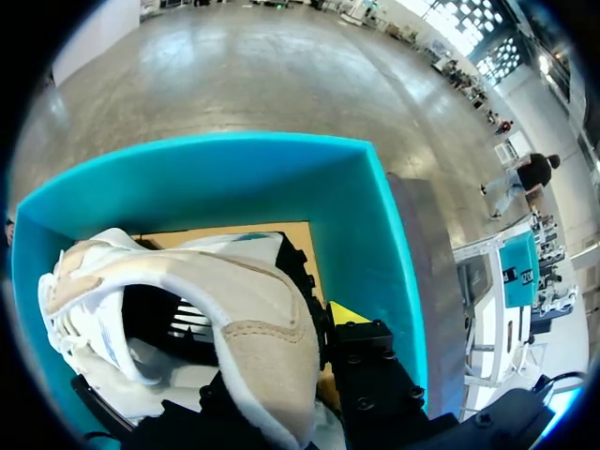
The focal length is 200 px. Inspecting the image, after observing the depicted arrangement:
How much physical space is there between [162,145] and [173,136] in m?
1.393

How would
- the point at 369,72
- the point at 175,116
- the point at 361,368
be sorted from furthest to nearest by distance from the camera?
the point at 369,72 > the point at 175,116 > the point at 361,368

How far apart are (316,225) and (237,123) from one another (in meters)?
1.335

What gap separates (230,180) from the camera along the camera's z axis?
125mm

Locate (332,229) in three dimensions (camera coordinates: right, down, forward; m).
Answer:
(0.018, -0.001, 0.184)

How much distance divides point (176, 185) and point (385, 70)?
380.9cm

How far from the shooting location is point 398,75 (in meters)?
2.541

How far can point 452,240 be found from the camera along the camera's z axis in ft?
5.246

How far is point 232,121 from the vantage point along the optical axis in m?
1.168

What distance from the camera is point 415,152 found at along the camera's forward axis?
1779 mm

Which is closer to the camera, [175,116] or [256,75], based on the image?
[175,116]

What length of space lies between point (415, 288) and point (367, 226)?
54mm

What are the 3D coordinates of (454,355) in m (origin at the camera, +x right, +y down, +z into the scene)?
(0.299, 0.266, 0.274)

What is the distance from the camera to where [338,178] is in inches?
6.02

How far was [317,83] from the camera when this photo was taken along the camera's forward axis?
1.608 m

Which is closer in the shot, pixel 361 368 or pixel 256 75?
pixel 361 368

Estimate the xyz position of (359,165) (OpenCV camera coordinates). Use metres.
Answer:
(0.033, -0.046, 0.132)

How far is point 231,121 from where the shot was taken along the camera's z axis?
1163 mm

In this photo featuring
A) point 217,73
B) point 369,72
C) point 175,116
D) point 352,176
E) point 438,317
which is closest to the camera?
point 352,176

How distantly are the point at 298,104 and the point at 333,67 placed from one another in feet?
3.791

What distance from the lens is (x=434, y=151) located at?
1961 millimetres

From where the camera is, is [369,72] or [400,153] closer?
[400,153]

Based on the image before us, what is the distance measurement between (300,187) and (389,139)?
189.4cm
